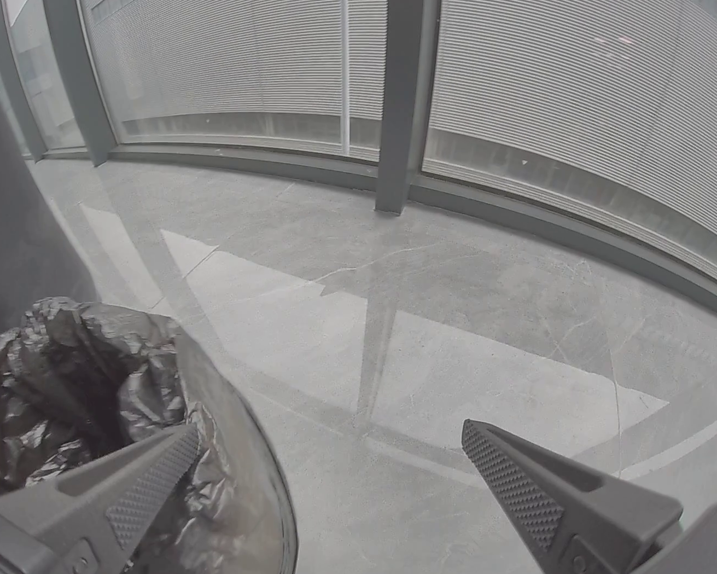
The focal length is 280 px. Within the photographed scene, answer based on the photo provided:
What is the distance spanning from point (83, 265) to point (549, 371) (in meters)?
0.809

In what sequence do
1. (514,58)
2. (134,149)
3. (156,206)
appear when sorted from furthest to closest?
1. (134,149)
2. (156,206)
3. (514,58)

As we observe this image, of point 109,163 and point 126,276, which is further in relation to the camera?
point 109,163

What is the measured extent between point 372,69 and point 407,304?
54.4 cm

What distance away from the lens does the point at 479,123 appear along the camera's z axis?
561mm

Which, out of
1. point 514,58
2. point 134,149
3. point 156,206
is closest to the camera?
point 514,58

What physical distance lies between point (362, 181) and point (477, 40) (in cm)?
42.2

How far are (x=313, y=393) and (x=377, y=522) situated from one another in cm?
17.4

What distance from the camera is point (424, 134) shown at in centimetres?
62.5

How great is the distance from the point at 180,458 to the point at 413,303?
1.374 ft

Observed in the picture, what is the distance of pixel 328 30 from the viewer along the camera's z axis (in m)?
0.521

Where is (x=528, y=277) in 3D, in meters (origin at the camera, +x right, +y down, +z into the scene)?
(0.333, -0.018, 0.515)

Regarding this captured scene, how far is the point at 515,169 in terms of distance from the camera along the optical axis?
600 millimetres

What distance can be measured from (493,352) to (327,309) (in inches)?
10.40

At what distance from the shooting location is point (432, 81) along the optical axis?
53.3 cm

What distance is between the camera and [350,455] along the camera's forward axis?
306mm

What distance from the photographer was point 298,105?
2.244ft

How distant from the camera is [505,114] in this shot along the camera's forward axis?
523 mm

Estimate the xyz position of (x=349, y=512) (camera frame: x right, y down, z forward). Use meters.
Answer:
(-0.004, 0.247, 0.262)

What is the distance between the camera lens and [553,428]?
1.069ft

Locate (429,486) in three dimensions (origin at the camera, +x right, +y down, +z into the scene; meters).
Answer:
(0.086, 0.227, 0.284)

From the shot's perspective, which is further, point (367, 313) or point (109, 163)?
point (109, 163)

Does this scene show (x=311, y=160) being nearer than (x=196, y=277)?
No
